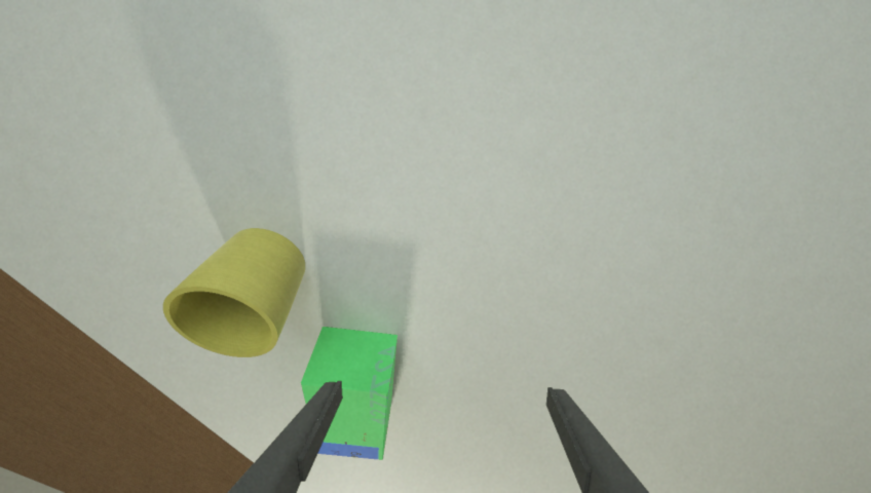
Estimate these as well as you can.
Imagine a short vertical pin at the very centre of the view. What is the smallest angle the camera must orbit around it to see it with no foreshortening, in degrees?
52
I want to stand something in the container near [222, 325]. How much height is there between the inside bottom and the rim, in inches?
1.7
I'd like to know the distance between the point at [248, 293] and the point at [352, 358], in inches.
3.3
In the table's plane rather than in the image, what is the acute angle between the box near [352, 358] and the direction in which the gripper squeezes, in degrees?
83
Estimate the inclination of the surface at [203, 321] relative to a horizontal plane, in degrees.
86
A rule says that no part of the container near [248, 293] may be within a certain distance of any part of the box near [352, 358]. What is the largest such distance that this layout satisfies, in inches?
1.4
